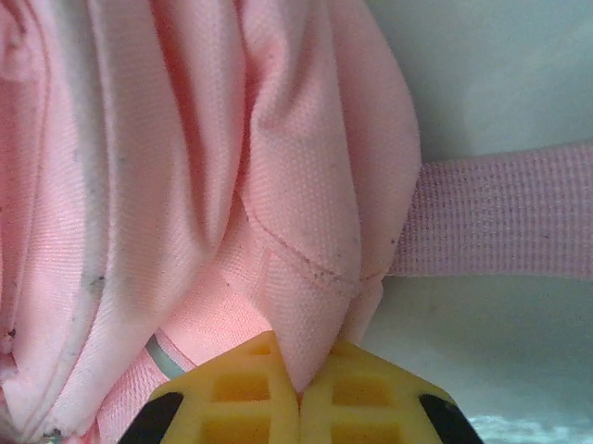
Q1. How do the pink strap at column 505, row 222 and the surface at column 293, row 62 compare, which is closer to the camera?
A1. surface at column 293, row 62

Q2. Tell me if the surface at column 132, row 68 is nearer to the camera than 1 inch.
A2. nope

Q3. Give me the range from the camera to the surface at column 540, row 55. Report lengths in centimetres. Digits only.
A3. 6.9

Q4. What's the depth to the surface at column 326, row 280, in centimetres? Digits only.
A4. 7.3

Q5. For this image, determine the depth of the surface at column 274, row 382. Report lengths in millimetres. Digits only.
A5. 68

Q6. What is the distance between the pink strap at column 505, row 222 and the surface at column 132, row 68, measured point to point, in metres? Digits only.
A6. 0.091

